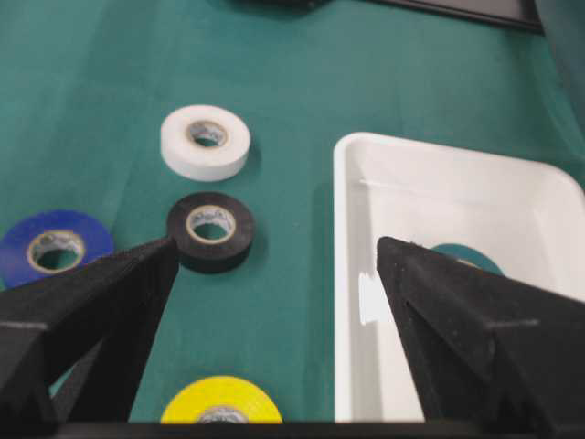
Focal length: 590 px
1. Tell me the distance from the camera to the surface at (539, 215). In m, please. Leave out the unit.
0.529
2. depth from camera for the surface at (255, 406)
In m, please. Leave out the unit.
0.353
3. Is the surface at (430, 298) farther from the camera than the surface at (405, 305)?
No
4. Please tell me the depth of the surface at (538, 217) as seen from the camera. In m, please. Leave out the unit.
0.529
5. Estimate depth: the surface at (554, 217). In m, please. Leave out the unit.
0.513
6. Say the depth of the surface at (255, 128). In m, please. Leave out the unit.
0.534
